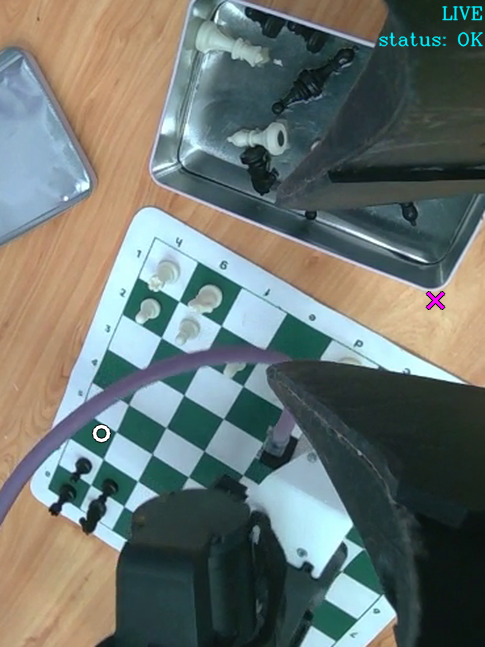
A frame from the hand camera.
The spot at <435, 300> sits 14.8 inches from the camera.
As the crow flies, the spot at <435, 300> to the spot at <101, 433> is 12.0 inches.
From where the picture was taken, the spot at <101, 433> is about 20.0 inches away.
